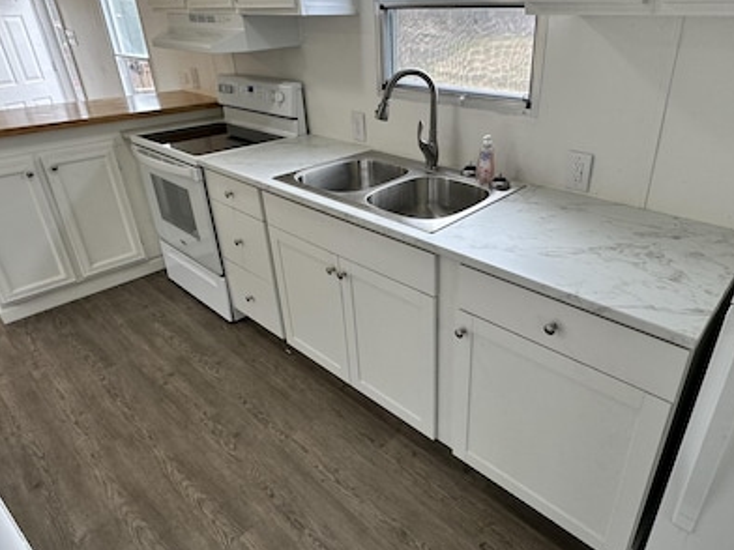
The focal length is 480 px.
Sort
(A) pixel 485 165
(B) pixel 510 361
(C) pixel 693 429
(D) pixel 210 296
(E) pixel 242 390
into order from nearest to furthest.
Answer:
(C) pixel 693 429
(B) pixel 510 361
(A) pixel 485 165
(E) pixel 242 390
(D) pixel 210 296

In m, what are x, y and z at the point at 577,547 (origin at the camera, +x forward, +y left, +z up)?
(1.44, -0.66, -0.84)

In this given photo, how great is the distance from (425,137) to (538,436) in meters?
1.23

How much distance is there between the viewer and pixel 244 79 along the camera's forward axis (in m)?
2.61

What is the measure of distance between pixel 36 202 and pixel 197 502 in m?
1.83

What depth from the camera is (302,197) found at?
1.70 meters

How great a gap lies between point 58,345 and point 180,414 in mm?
948

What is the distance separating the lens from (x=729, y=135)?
3.92ft

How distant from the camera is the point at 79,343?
2.58 m

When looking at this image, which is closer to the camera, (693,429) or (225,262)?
(693,429)

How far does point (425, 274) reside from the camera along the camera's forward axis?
1405mm

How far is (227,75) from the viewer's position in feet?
9.02

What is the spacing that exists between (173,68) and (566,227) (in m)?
3.15

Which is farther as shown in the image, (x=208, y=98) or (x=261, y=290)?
(x=208, y=98)

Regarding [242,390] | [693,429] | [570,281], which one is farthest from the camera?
[242,390]

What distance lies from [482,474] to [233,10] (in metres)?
2.21

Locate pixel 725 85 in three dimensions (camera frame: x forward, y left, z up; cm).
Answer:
(116, -97, 51)

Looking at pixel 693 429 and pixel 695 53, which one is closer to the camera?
pixel 693 429

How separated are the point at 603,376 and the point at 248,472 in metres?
1.30

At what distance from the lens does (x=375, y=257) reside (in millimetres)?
1542

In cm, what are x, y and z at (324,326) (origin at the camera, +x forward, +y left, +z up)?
(196, 16, -20)

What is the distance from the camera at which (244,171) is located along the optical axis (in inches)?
78.6

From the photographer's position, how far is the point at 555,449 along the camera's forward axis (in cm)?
127
